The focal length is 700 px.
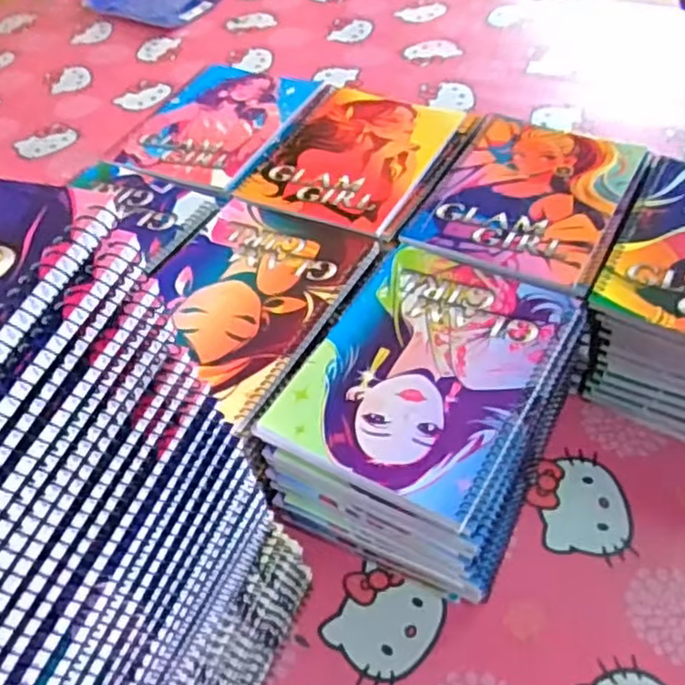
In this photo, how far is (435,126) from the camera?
674 millimetres

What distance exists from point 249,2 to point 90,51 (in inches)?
10.94

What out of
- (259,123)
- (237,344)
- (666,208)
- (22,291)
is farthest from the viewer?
(259,123)

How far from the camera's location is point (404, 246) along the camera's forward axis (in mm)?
562

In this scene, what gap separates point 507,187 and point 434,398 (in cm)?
23.0

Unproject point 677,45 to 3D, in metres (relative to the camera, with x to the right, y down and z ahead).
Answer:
(0.452, -0.402, 0.943)

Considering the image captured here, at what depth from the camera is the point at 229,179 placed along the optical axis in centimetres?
64.5

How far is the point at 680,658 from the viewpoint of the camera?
45.3cm

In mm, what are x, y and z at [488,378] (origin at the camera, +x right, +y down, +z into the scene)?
(98, 24, 469)

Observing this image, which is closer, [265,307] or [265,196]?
[265,307]

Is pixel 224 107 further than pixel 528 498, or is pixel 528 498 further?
pixel 224 107

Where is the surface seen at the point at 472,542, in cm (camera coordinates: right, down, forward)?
(7.8, 12.1, 42.2)

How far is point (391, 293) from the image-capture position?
0.527m

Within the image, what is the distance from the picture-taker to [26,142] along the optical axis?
3.074 feet

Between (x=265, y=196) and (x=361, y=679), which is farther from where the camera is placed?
(x=265, y=196)

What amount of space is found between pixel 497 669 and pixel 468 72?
0.790 metres

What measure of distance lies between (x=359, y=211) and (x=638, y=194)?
0.231 meters

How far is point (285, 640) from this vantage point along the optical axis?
47.3cm

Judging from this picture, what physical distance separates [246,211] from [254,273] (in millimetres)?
77

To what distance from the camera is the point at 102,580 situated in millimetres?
279

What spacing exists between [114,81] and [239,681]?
896mm

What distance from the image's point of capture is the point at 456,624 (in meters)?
0.477

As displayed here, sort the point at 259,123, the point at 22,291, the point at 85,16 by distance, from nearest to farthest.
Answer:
the point at 22,291, the point at 259,123, the point at 85,16
